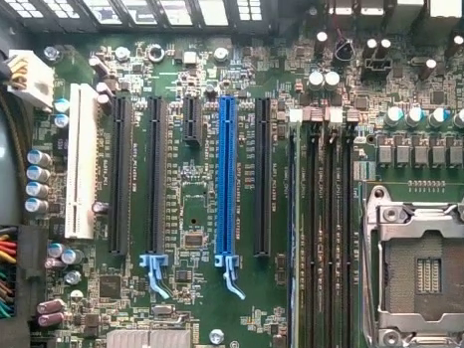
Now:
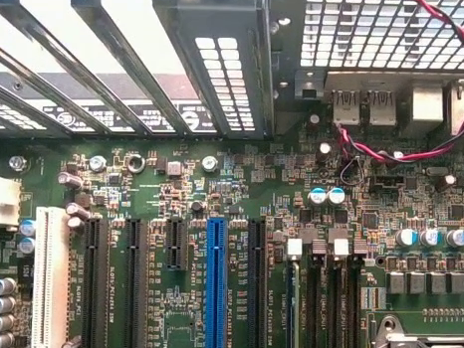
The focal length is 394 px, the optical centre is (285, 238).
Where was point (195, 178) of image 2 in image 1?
[208, 67]
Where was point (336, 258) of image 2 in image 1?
[331, 126]
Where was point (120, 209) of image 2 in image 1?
[143, 93]
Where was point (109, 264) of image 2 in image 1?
[132, 142]
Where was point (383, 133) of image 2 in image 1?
[373, 29]
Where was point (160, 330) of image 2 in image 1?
[177, 198]
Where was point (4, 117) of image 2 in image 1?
[44, 0]
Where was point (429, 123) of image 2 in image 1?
[412, 8]
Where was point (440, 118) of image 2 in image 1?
[421, 3]
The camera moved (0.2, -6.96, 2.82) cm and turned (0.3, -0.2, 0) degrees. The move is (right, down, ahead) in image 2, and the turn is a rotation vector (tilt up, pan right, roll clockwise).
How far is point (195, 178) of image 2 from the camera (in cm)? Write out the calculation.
Match in image 1: (208, 67)
Lens distortion: small
Corrected for the turn = (208, 67) rotated by (-0.3, 0.2, 0) degrees = (210, 70)
Parallax in y = 70 − 178 = -108 px
Pixels from centre = 70 − 238 = -168 px
Depth = (focal length × move down − pixels from centre × move ahead) ÷ parallax = (394 × (-6.96) − (-168) × 2.82) ÷ (-108) = (-2742.24 − (-473.76)) ÷ (-108) = -2268.48 ÷ (-108) = 21.0 cm
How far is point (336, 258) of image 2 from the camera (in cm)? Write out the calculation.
Match in image 1: (331, 126)
Lens distortion: small
Corrected for the turn = (331, 126) rotated by (-0.3, 0.2, 0) degrees = (332, 128)
Parallax in y = 128 − 258 = -130 px
Pixels from centre = 128 − 238 = -110 px
Depth = (focal length × move down − pixels from centre × move ahead) ÷ parallax = (394 × (-6.96) − (-110) × 2.82) ÷ (-130) = (-2742.24 − (-310.2)) ÷ (-130) = -2432.04 ÷ (-130) = 18.7 cm
